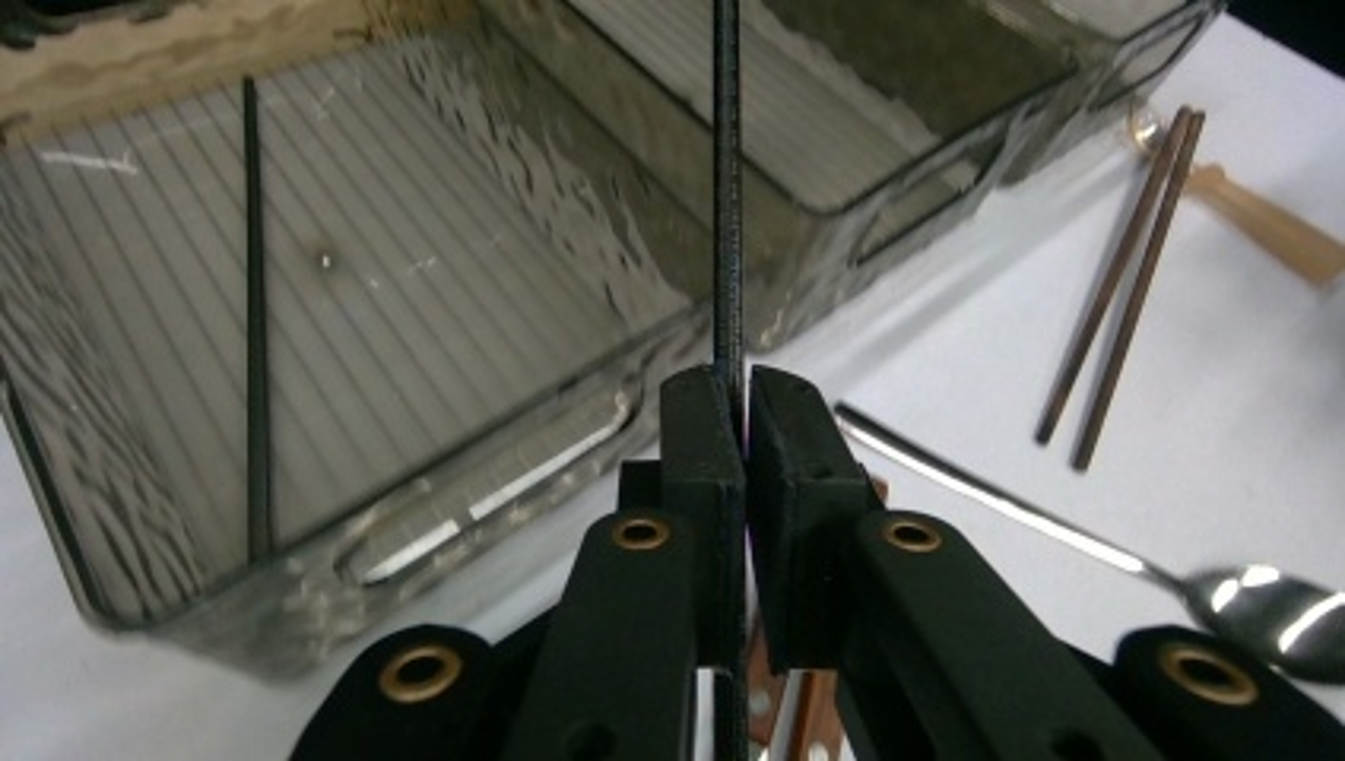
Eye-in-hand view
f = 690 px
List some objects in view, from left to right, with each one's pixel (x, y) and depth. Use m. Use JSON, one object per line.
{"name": "clear plastic tray", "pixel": [474, 312], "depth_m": 0.252}
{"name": "clear plastic tray", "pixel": [873, 128], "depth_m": 0.341}
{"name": "clear plastic tray", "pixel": [1124, 49], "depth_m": 0.281}
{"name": "brown chopstick", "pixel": [1162, 166], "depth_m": 0.347}
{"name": "brown chopstick", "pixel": [1187, 137], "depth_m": 0.357}
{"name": "metal spoon", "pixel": [1295, 626], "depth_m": 0.222}
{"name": "metal spoon", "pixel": [1305, 248], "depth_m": 0.328}

